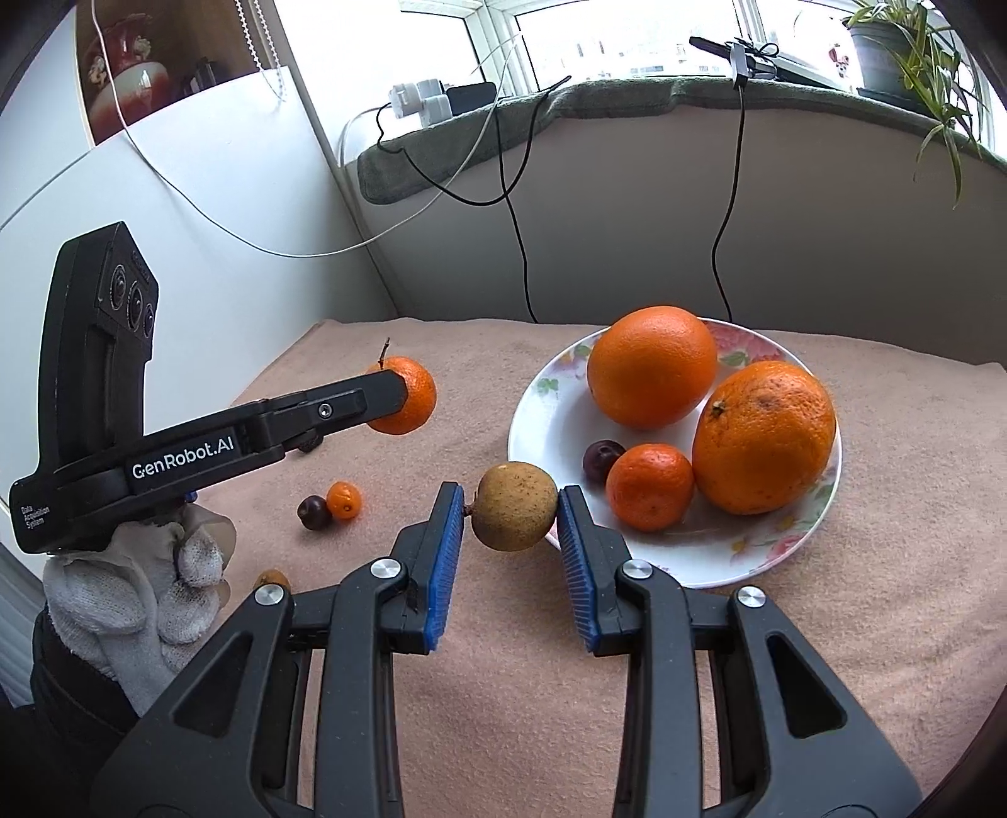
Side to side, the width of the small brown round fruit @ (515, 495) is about 2.3 cm.
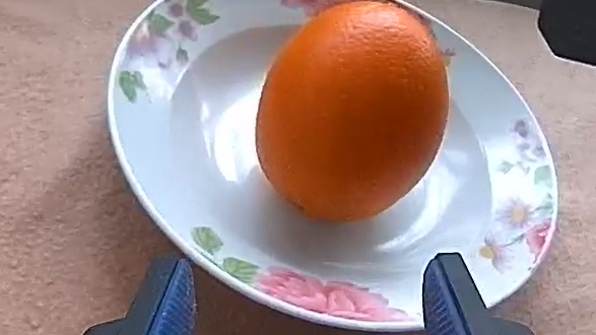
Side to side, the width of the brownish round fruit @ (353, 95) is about 6.2 cm.
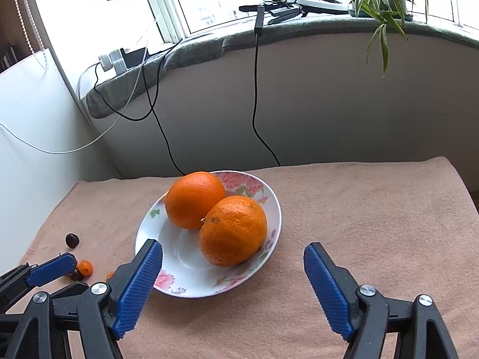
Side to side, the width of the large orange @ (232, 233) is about 7.0 cm.
